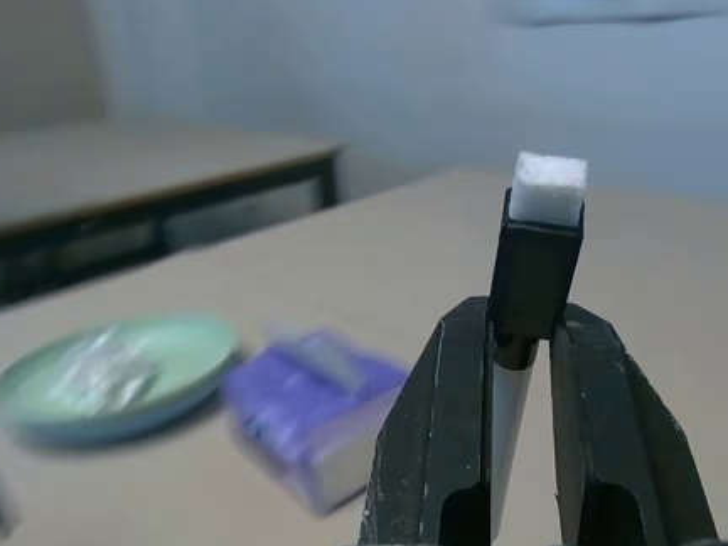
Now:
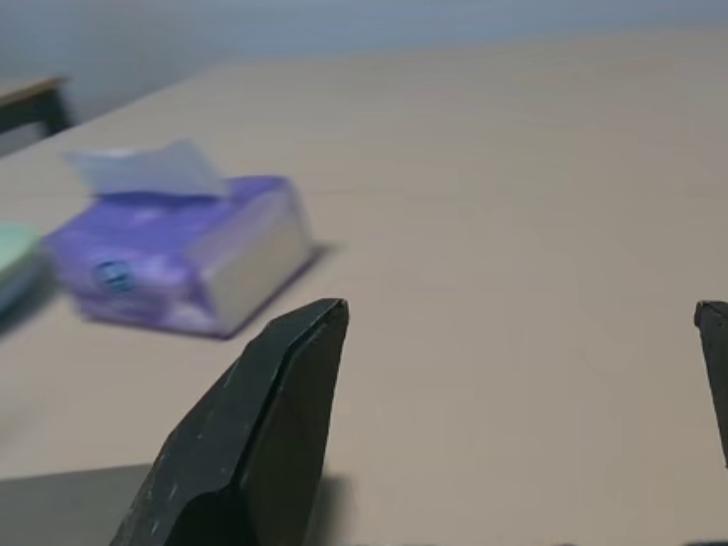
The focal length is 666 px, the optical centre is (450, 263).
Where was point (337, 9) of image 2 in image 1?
[596, 124]
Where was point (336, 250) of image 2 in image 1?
hidden
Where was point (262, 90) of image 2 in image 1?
[489, 208]
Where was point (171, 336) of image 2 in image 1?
[285, 492]
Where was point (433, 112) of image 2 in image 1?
[626, 287]
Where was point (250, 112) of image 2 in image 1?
[466, 235]
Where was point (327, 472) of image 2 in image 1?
out of view
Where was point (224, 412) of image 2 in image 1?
on the gripper
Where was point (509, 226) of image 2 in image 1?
hidden
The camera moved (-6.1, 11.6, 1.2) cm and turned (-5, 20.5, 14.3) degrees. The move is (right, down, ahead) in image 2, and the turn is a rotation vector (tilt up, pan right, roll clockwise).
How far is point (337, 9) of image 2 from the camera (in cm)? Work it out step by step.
In image 1: (596, 124)
Lens distortion: small
Without the rotation = (596, 124) rotated by (5, -20.5, -14.3) degrees = (310, 60)
Disparity in y = 60 - 9 = 51 px
Pixels from centre = 60 - 263 = -203 px
Depth = (focal length * move down - pixels from centre * move ahead) / disparity = (666 * 11.6 - (-203) * 1.2) / 51 = (7725.6 - (-243.6)) / 51 = 7969.2 / 51 = 156.3 cm
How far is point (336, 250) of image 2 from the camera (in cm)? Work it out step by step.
In image 1: hidden, so can't triangulate
Depth by eye: about 46.1 cm
